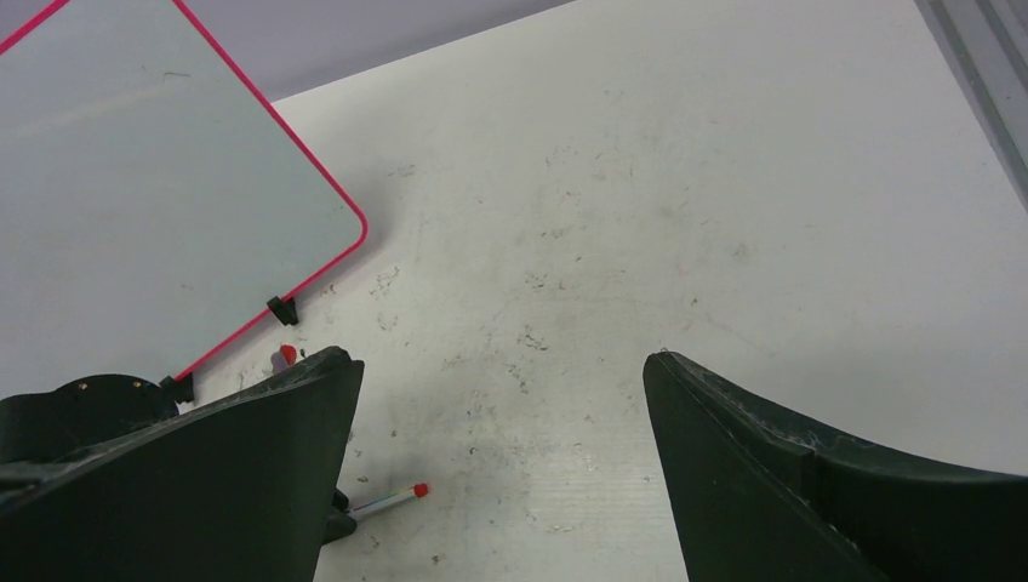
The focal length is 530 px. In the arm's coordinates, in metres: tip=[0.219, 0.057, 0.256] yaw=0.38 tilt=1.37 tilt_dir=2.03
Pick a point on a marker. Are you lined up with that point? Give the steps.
Marker: pixel (416, 491)
Where the gripper would land if lowered vertically: (646, 479)
Error right in the picture ≈ -0.180 m
Error up in the picture ≈ 0.001 m
Picture right, in the arm's axes = (cos(yaw), sin(yaw)) = (cos(0.38), sin(0.38)) = (0.929, 0.371)
Picture up, in the arm's axes = (-sin(yaw), cos(yaw)) = (-0.371, 0.929)
Move = error right · picture right + error up · picture up = -0.180 · (0.929, 0.371) + 0.001 · (-0.371, 0.929) = (-0.168, -0.066) m
New position = tip + move = (0.219, 0.057) + (-0.168, -0.066) = (0.051, -0.009) m
Length of the move = √((-0.168)² + (-0.066)²) = 0.180 m
Lined up (within 0.02 m)? 0.180 ≥ 0.02, so no
